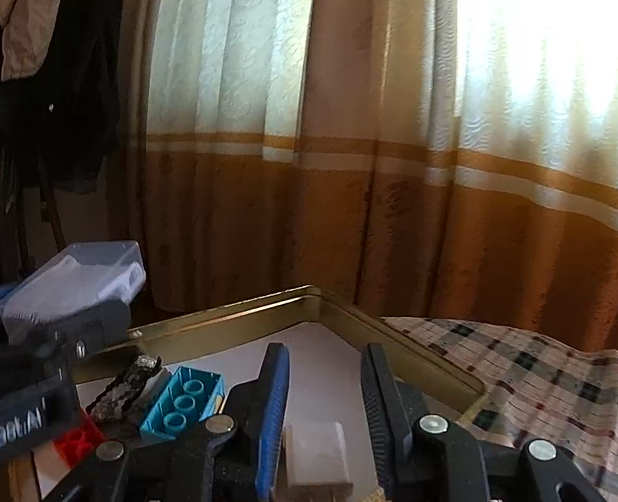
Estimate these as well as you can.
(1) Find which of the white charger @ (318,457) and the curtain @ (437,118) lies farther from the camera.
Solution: the curtain
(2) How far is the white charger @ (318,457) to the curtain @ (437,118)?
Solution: around 0.600 metres
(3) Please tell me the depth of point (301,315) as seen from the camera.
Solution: around 0.350 metres
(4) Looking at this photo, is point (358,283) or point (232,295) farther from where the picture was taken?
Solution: point (232,295)
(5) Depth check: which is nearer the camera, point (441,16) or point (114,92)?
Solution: point (441,16)
